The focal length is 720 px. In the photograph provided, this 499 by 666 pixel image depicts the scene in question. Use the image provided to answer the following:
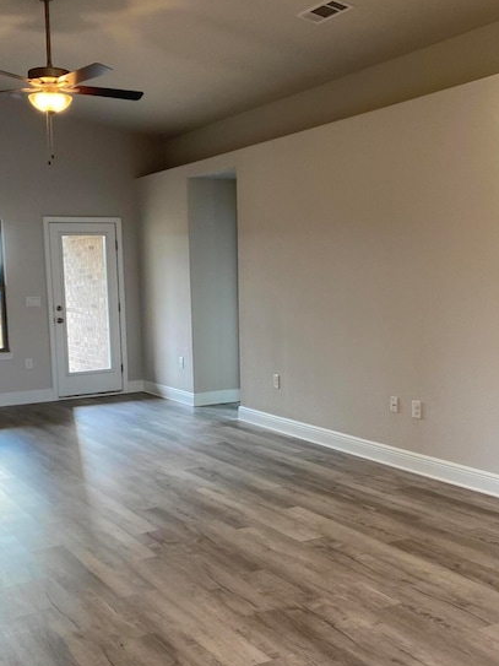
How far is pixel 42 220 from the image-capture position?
7980mm

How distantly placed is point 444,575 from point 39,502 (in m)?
2.47

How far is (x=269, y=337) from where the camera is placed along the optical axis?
21.0 ft

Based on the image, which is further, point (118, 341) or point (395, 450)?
point (118, 341)

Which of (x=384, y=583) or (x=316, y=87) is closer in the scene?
(x=384, y=583)

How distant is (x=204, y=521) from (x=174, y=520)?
172mm

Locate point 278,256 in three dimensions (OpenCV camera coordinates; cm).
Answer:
(25, -65, 623)

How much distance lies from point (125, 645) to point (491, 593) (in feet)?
5.15

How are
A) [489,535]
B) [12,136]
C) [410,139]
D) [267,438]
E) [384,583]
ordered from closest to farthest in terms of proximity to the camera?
[384,583] → [489,535] → [410,139] → [267,438] → [12,136]

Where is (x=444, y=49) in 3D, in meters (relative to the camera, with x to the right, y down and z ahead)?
(1.32, -1.92, 5.09)

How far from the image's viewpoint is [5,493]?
4598mm

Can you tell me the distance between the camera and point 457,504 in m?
4.32

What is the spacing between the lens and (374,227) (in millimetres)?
5234

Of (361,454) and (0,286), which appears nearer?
(361,454)

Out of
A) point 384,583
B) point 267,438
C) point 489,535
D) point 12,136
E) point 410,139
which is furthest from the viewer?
point 12,136

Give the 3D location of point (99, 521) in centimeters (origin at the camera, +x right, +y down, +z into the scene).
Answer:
(-86, 108, 404)

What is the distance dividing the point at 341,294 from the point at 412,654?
130 inches

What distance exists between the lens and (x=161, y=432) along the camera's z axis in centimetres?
640

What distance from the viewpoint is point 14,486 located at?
4764mm

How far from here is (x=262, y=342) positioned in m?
6.50

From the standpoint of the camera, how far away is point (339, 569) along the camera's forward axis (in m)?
3.38

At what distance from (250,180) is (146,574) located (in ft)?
13.3

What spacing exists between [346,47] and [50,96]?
218 cm
